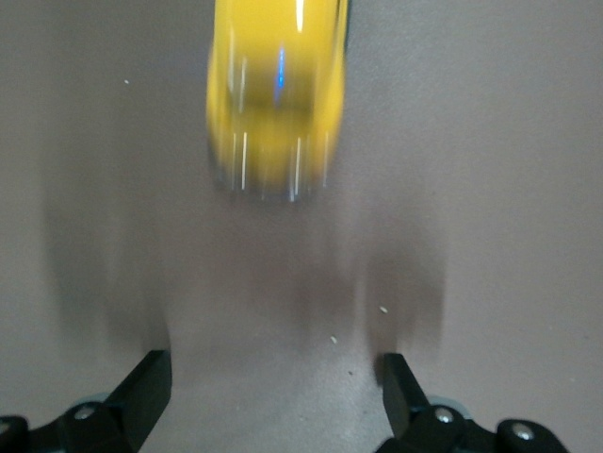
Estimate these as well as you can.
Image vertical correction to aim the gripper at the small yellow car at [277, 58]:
up
